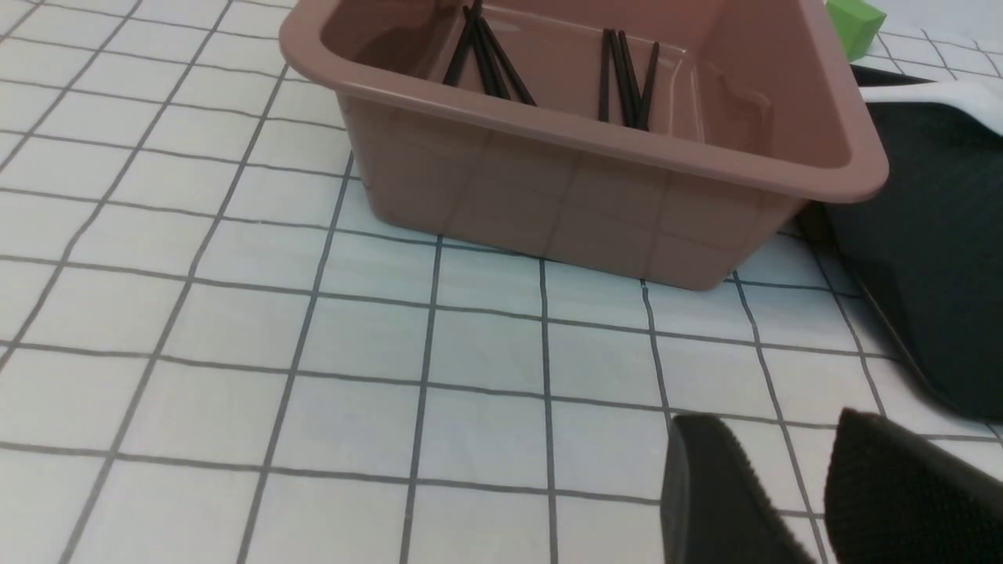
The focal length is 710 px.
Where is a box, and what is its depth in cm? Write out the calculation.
Pixel: (548, 196)
Endpoints: (351, 145), (881, 145)
Span in pixels = 881 - 351 = 530 px
True span ~ 19.4 cm
Depth = focal length * true span / span in pixels = 710 * 19.4 / 530 = 26.0 cm
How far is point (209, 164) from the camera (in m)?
0.319
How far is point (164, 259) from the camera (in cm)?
27.6
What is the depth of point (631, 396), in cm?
26.6
